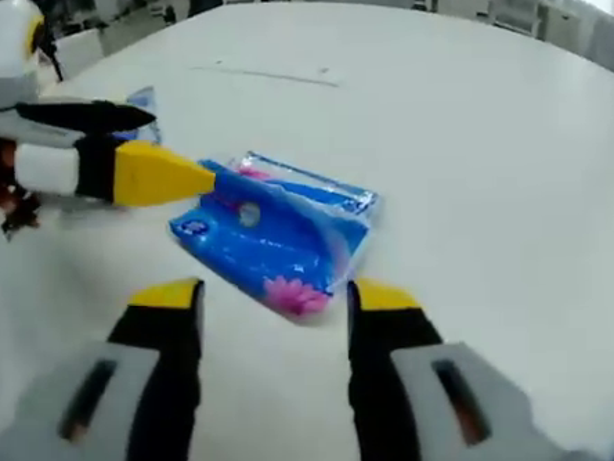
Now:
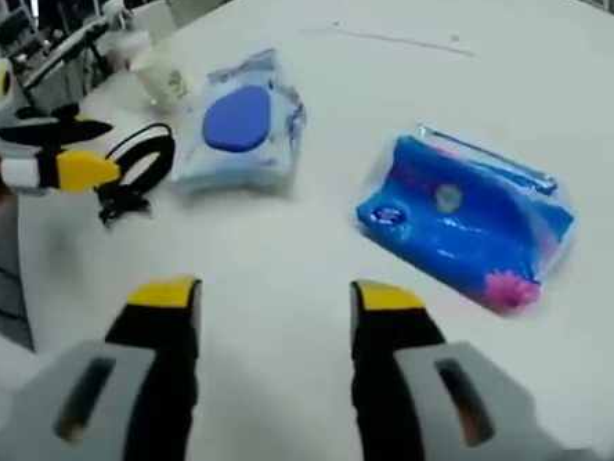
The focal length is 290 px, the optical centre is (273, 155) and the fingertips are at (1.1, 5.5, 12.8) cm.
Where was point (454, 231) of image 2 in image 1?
[247, 242]
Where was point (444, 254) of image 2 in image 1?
[231, 260]
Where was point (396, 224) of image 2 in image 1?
[196, 235]
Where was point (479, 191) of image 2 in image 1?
[275, 208]
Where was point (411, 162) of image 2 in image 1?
[218, 184]
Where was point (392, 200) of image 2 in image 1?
[202, 215]
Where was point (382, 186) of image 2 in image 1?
[197, 203]
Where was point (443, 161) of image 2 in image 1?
[243, 183]
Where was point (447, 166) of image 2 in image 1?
[247, 187]
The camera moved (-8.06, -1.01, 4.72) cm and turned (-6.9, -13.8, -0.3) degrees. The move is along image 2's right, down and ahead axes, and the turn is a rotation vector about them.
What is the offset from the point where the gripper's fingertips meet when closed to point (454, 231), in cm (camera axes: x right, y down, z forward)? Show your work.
Same point in image 1: (247, 242)
Lens distortion: too large to triangulate
Depth by eye ≈ 14.6 cm
Right of the camera ≈ 10.9 cm
Down from the camera ≈ 4.6 cm
Offset = (right, down, depth) - fingertips = (10.9, 4.6, 14.6) - (1.1, 5.5, 12.8) = (9.8, -0.9, 1.8) cm
Between the fingers? no
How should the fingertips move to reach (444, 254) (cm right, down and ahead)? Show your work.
Same point in image 1: (231, 260)
Lens distortion: too large to triangulate
Depth by eye ≈ 13.9 cm
Right of the camera ≈ 9.9 cm
Down from the camera ≈ 5.7 cm
Offset = (right, down, depth) - fingertips = (9.9, 5.7, 13.9) - (1.1, 5.5, 12.8) = (8.8, 0.2, 1.1) cm
Between the fingers? no
